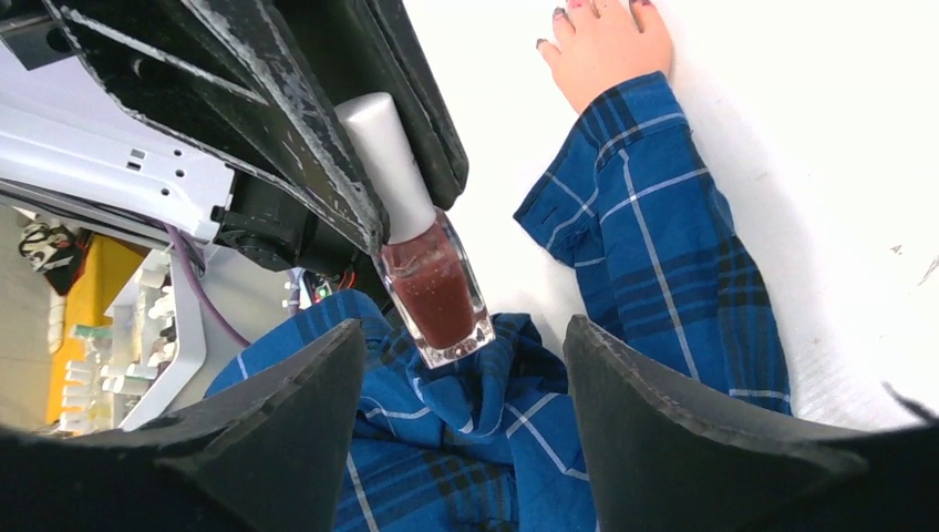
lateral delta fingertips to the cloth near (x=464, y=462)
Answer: 0.2 cm left
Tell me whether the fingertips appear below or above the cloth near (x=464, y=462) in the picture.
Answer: above
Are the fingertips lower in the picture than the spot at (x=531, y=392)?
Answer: no
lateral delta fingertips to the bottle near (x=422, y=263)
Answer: 1.0 cm left
